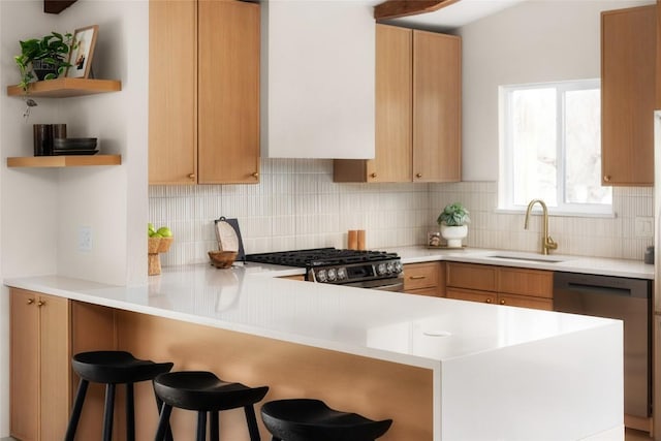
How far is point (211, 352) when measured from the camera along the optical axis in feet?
12.1

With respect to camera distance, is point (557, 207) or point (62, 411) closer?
point (62, 411)

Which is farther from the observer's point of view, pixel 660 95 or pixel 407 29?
pixel 407 29

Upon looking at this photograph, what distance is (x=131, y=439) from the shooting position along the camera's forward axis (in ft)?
12.3

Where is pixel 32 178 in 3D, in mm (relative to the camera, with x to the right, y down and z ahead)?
(-1567, -223, 4562)

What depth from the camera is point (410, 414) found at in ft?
9.25

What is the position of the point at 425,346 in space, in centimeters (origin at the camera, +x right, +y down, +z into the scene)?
(28, 38, 260)

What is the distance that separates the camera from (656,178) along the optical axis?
186 inches

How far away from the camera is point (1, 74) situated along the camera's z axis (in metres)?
4.42

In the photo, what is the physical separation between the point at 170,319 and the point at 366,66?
251 centimetres

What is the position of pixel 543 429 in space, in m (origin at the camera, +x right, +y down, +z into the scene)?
(0.68, 0.67, 2.78)

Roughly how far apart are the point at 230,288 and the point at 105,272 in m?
0.73

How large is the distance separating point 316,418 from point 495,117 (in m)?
3.88

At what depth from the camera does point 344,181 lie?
19.7 feet

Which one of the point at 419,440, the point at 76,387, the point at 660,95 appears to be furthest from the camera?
the point at 660,95

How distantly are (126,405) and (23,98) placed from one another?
69.3 inches

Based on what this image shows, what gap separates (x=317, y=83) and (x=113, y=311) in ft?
6.63

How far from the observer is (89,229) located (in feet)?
14.6

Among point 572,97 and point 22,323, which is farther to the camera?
point 572,97

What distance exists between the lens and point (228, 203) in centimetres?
550

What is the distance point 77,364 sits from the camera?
3658 mm

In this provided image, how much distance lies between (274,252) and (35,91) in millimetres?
1985

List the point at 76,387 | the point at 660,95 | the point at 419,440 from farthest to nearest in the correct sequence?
the point at 660,95
the point at 76,387
the point at 419,440
